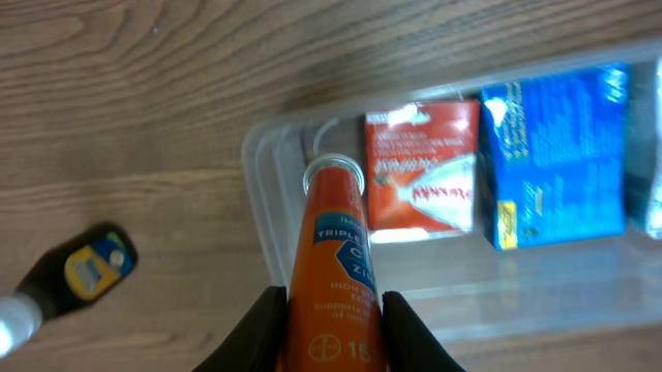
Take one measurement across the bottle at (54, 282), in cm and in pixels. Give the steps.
Physical size ≈ 4.6 cm
Endpoints: (40, 258), (72, 311)
Apparent size = sqrt((72 - 40)^2 + (311 - 258)^2) = 62 px
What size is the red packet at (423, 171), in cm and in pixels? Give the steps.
Physical size ≈ 8.4 cm
Endpoints: (423, 102), (423, 227)
Apparent size = 227 - 102 = 125 px
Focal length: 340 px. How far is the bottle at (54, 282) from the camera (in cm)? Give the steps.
Depth = focal length * physical size / apparent size = 340 * 4.6 / 62 = 25.2 cm
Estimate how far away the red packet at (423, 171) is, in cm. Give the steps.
Depth = focal length * physical size / apparent size = 340 * 8.4 / 125 = 22.8 cm
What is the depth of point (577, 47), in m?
0.221
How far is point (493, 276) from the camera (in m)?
0.277
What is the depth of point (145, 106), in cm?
26.3
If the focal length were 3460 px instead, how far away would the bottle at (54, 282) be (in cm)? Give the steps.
Depth = focal length * physical size / apparent size = 3460 * 4.6 / 62 = 256.7 cm
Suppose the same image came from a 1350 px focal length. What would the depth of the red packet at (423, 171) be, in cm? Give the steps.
Depth = focal length * physical size / apparent size = 1350 * 8.4 / 125 = 90.7 cm
